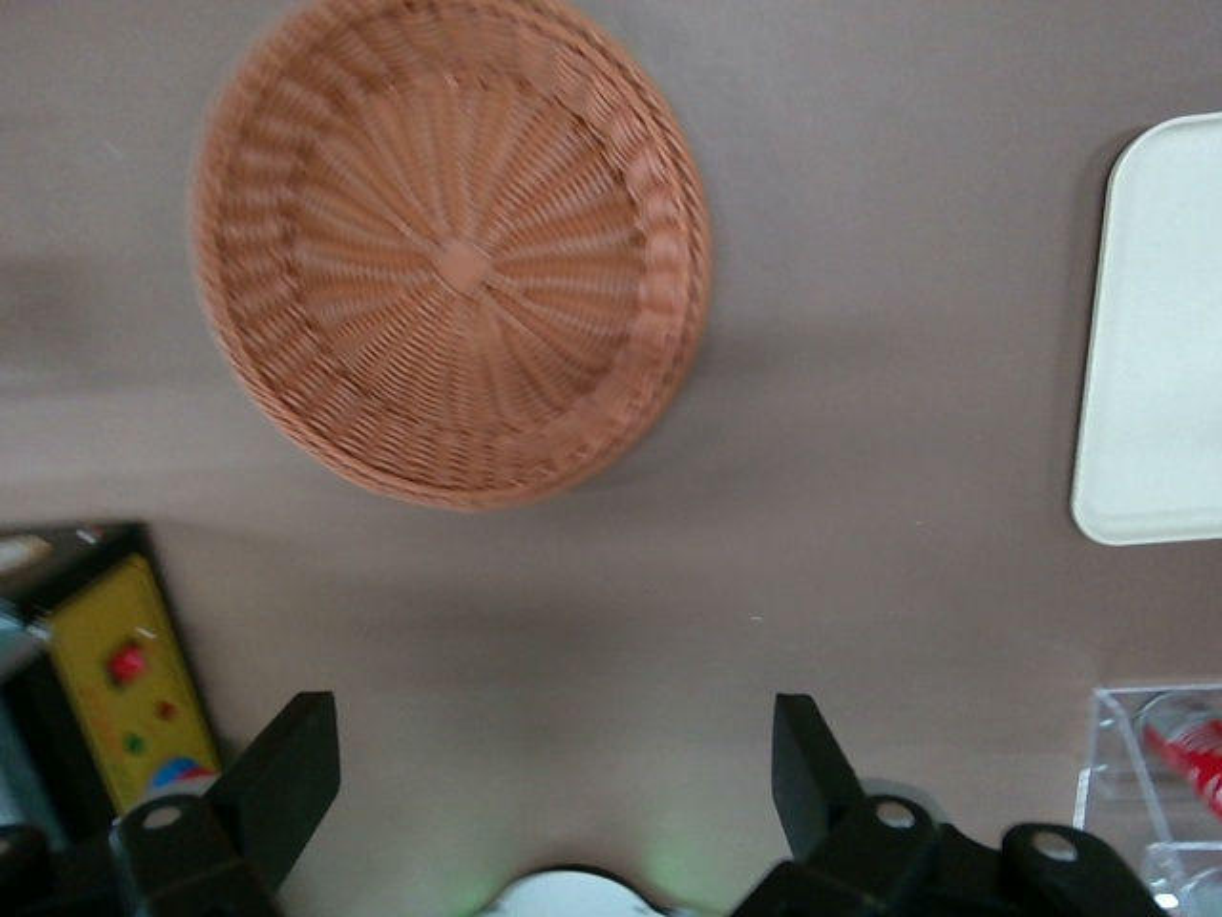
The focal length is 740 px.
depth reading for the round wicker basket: 46 cm
